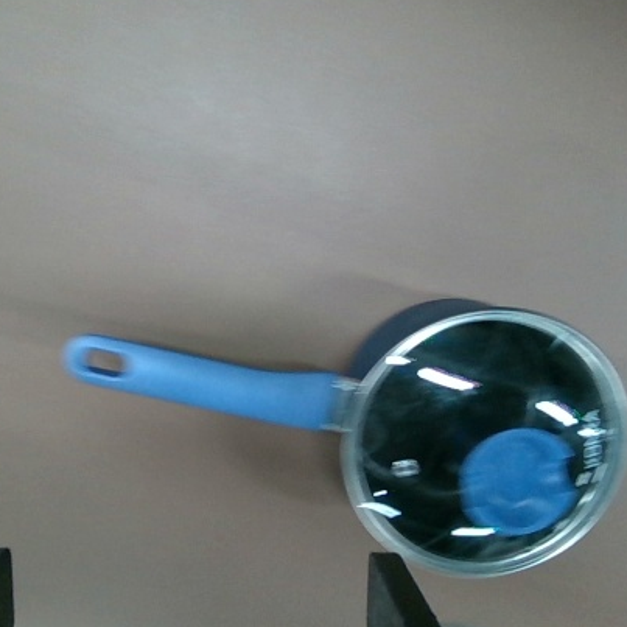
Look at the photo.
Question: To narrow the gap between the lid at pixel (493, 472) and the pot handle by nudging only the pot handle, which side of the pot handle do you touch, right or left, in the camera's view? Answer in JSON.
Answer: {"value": "left"}

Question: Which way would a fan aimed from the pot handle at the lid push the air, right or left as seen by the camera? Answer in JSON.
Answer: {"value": "right"}

